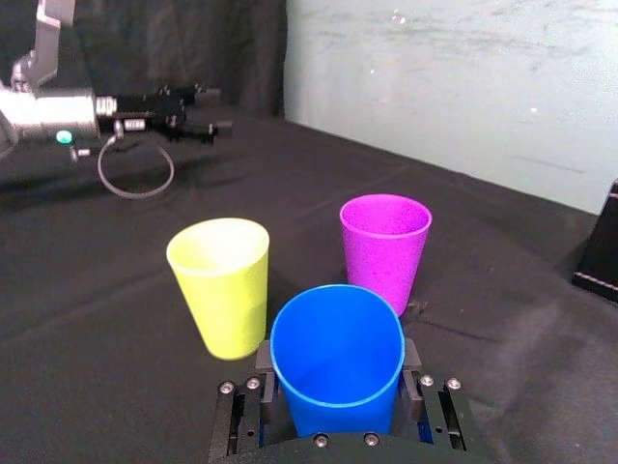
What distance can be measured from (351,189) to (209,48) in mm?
602

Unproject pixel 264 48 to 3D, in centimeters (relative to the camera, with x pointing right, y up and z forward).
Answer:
(-12.4, 48.2, 96.4)

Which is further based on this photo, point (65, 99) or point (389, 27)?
point (389, 27)

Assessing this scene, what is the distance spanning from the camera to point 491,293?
315 mm

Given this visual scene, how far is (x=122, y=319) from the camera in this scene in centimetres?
30.0

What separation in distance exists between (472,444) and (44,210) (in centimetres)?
52.4

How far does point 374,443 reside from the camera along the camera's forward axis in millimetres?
115

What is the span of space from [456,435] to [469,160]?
755 millimetres

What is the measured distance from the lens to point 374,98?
0.947m

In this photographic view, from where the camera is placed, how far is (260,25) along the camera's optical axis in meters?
0.929

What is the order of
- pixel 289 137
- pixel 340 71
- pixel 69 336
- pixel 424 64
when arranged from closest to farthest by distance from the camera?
pixel 69 336, pixel 289 137, pixel 424 64, pixel 340 71

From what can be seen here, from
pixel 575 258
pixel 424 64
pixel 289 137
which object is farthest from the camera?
pixel 424 64

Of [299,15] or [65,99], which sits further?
[299,15]

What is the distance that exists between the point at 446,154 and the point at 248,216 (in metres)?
0.565

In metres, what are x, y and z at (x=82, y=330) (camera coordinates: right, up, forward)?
(-0.177, -0.071, 0.290)

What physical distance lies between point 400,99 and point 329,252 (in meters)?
0.643

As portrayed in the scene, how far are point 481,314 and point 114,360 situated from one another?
27.3 centimetres

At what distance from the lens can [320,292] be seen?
17.8 centimetres

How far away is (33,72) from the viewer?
1.223 feet

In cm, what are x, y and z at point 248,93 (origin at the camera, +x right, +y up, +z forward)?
(-16.7, 37.7, 98.7)

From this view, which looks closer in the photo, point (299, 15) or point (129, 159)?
point (129, 159)

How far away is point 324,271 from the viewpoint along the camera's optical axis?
13.72 inches

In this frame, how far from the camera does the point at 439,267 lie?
34.9cm
